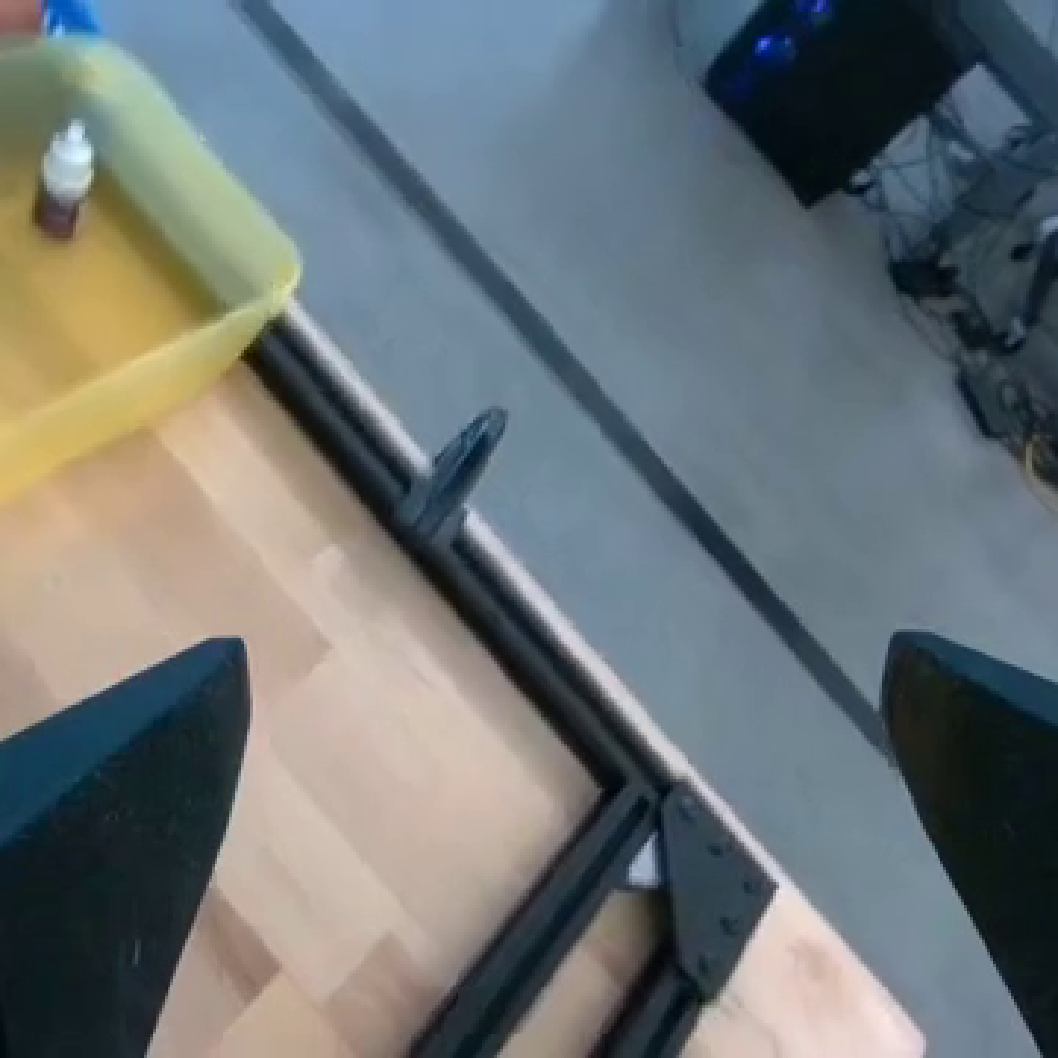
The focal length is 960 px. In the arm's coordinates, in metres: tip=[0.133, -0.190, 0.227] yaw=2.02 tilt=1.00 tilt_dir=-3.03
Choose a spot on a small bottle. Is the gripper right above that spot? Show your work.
Small bottle: pixel (72, 151)
Going straight down, the gripper lands at: (176, 949)
Offset right in the image ~ -0.094 m
Offset up in the image ~ 0.257 m
Image right, in the arm's axes = (cos(yaw), sin(yaw)) = (cos(2.02), sin(2.02)) = (-0.434, 0.901)
Image up, in the arm's axes = (-sin(yaw), cos(yaw)) = (-0.901, -0.434)
Move = offset right * image right + offset up * image up = -0.094 * (-0.434, 0.901) + 0.257 * (-0.901, -0.434) = (-0.191, -0.196) m
Target = tip + move = (0.133, -0.190) + (-0.191, -0.196) = (-0.058, -0.386) m
Length of the move = sqrt((-0.191)**2 + (-0.196)**2) = 0.274 m
Lined up (within 0.02 m)? 0.274 >= 0.02, so no
